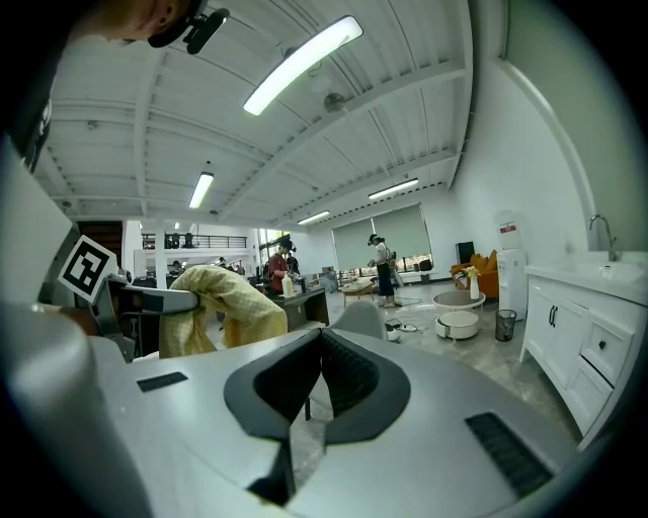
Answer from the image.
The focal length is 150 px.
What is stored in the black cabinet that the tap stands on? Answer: The cabinet is white, and its contents are hidden.
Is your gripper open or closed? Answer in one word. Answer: Open
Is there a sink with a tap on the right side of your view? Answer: Yes, there is a sink with a curved tap on the right.
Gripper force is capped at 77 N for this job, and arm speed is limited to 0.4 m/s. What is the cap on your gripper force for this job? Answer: My gripper force is capped at 77 N.
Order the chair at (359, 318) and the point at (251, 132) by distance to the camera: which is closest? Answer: chair at (359, 318)
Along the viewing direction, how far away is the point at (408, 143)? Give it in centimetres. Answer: 207
